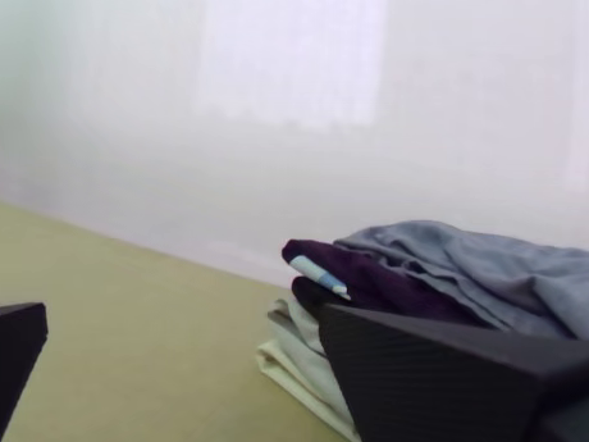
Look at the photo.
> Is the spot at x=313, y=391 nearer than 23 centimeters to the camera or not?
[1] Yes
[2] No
2
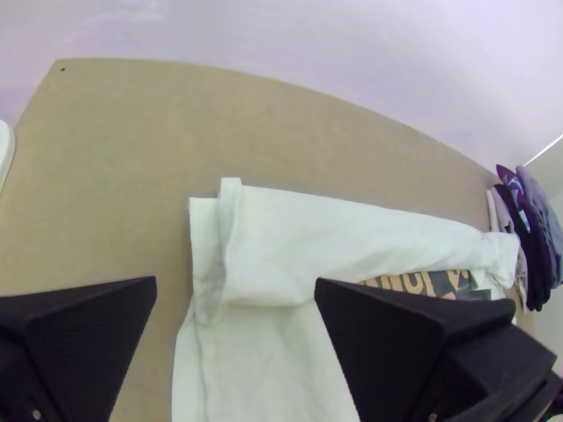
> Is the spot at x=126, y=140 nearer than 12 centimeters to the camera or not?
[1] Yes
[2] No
2
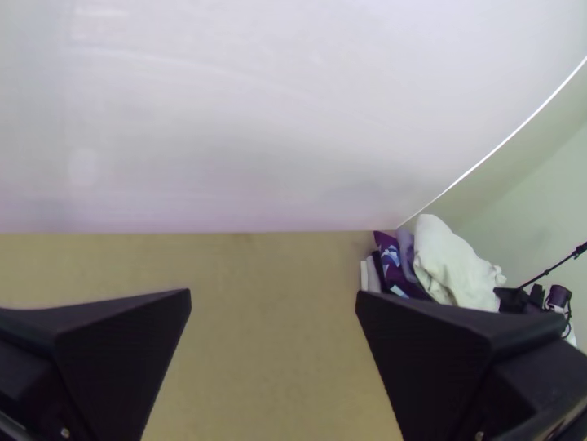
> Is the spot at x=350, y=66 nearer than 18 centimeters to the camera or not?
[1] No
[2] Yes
1
